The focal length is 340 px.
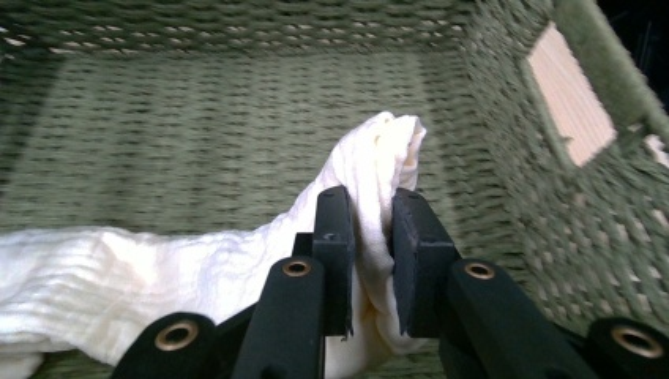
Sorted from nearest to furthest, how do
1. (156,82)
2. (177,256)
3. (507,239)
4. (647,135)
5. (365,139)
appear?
(365,139) → (647,135) → (177,256) → (507,239) → (156,82)

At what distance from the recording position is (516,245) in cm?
21.9

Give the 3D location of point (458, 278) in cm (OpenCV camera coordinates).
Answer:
(2.4, 1.7, 6.5)

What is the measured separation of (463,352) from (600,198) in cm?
13.7

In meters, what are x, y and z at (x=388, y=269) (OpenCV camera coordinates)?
(0.015, 0.021, 0.091)

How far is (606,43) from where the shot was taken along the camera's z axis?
14.9 centimetres

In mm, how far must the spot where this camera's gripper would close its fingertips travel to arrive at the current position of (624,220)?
118

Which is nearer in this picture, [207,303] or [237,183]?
[207,303]

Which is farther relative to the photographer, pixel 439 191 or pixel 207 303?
pixel 439 191

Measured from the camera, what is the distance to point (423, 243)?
72 millimetres

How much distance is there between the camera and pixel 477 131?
0.265m

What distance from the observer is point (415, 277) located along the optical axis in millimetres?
73

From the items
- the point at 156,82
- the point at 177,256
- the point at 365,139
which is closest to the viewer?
the point at 365,139

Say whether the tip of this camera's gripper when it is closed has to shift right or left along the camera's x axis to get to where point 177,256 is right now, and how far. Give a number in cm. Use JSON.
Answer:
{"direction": "left", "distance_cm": 9.1}

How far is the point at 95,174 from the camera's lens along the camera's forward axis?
234 mm

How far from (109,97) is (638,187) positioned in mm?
331

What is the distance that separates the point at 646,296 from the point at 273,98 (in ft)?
0.815

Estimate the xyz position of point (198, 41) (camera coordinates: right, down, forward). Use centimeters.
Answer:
(-11.1, -12.1, 27.9)

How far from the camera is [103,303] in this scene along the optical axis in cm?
17.1

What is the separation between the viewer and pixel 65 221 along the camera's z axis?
21.7cm

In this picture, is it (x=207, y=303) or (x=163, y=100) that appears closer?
(x=207, y=303)

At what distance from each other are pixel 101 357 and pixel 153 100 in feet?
0.604

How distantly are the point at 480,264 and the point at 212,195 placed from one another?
197 mm

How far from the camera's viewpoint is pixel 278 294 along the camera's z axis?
61 mm

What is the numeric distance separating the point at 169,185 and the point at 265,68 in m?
0.125

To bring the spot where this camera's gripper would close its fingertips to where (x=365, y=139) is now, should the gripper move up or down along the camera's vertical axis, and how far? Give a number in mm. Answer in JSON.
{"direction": "up", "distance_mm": 21}

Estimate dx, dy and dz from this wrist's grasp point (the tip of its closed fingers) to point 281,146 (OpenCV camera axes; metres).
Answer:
(-0.047, -0.038, 0.140)
